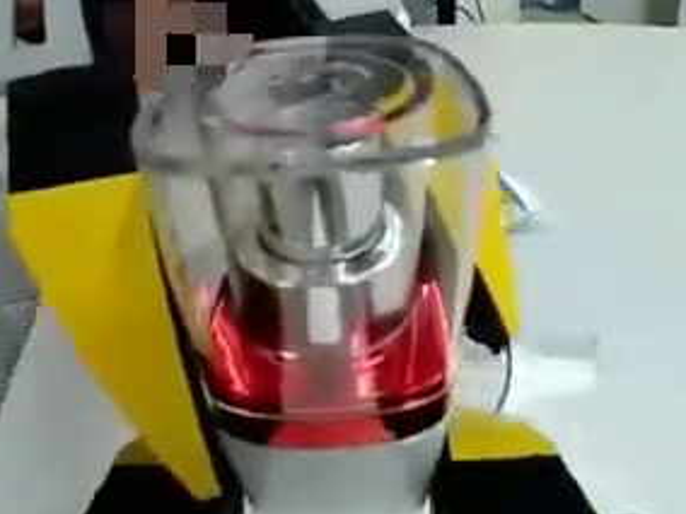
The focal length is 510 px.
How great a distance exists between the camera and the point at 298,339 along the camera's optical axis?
63 mm

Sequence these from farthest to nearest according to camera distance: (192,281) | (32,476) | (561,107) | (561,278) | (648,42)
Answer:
(648,42) > (561,107) > (561,278) > (32,476) > (192,281)

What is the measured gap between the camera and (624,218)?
305 millimetres

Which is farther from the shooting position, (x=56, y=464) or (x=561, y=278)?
(x=561, y=278)

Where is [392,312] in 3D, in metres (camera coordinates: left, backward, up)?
(-0.006, -0.063, -0.007)

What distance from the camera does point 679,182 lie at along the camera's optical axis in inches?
13.07

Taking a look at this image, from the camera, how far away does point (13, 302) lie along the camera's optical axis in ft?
0.887

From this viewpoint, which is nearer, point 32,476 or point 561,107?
point 32,476

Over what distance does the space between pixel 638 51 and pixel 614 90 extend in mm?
192

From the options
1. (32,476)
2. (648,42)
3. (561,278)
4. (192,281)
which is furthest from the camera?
(648,42)

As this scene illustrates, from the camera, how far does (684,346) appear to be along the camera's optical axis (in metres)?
0.219

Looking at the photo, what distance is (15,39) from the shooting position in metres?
0.078

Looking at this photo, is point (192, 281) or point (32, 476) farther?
point (32, 476)

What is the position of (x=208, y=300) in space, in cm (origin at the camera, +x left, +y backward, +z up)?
(1.7, -6.2, -0.6)

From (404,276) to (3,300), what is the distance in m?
0.308

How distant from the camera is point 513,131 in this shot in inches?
16.02

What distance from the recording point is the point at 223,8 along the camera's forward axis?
11.3 cm

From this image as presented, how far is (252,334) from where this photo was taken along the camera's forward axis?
6.3cm

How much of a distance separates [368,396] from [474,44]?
24.97 inches

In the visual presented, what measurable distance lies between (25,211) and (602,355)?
0.791 feet

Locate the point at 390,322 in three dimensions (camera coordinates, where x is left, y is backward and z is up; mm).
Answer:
(-6, -64, -8)

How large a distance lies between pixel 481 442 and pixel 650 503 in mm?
134

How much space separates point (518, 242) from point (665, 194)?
14.2 cm
